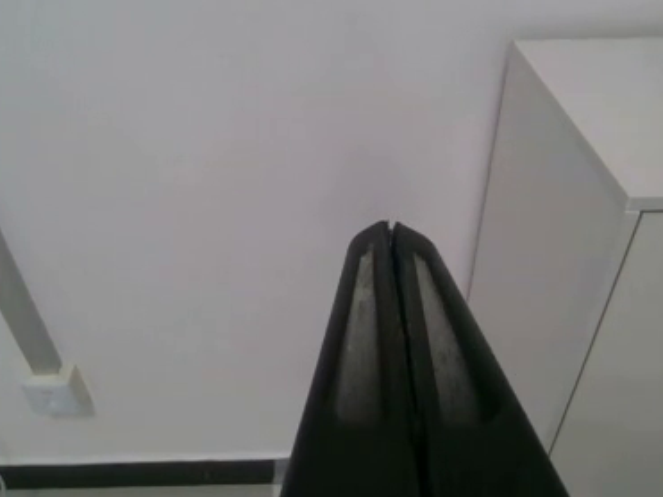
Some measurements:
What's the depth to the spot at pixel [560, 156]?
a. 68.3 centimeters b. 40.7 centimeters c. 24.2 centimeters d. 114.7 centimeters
b
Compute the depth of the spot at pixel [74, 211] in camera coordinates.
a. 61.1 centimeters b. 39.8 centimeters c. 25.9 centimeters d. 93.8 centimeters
a
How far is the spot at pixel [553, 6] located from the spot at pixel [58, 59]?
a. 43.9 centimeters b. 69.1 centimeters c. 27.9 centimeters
a
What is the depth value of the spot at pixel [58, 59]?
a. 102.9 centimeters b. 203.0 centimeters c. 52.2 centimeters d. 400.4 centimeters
c
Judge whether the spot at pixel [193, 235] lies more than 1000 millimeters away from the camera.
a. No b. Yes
a
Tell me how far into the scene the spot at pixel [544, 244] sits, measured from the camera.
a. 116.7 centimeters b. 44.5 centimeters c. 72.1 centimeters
b
